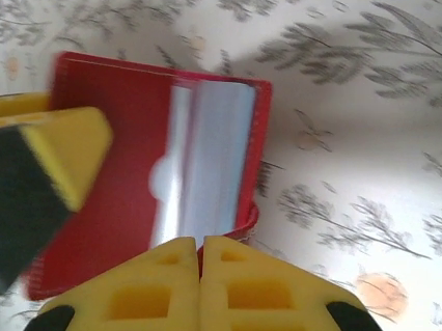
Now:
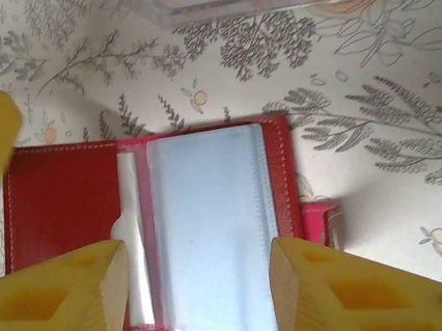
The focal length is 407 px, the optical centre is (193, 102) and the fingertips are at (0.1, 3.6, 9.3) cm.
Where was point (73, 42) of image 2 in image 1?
[72, 1]
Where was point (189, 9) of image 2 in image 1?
out of view
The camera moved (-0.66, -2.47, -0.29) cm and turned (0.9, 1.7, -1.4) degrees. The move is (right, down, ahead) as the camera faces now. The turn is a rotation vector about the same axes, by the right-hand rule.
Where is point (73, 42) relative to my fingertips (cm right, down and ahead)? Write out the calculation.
Match in image 1: (72, 1)
Lens distortion: small
Without the rotation = (72, 1) rotated by (-0.9, -1.7, 1.4) degrees = (62, 4)
Shift in y = 4 - 42 = -38 px
Pixels from centre = 4 - 102 = -98 px
Depth = (focal length * move down - pixels from centre * move ahead) / shift = (407 * (-2.47) - (-98) * (-0.29)) / (-38) = (-1005.29 - 28.42) / (-38) = -1033.71 / (-38) = 27.2 cm
Right of the camera = (x - centre x) * depth / focal length = (73 - 193) * 27.2 / 407 = -8.0 cm
Down from the camera = (y - centre y) * depth / focal length = (42 - 102) * 27.2 / 407 = -4.0 cm
From the fingertips = (right, down, depth) - fingertips = (-8.0, -4.0, 27.2) - (0.1, 3.6, 9.3) = (-8.1, -7.6, 17.9) cm
Between the fingers? no
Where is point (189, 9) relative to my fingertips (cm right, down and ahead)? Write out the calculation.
Match in image 1: out of view, so can't triangulate
Depth by eye: about 21.0 cm
Right of the camera = (x - centre x) * depth / focal length = (189 - 193) * 21.0 / 407 = -0.2 cm
Down from the camera = (y - centre y) * depth / focal length = (9 - 102) * 21.0 / 407 = -4.8 cm
From the fingertips = (right, down, depth) - fingertips = (-0.2, -4.8, 21.0) - (0.1, 3.6, 9.3) = (-0.3, -8.4, 11.7) cm
Between the fingers? no
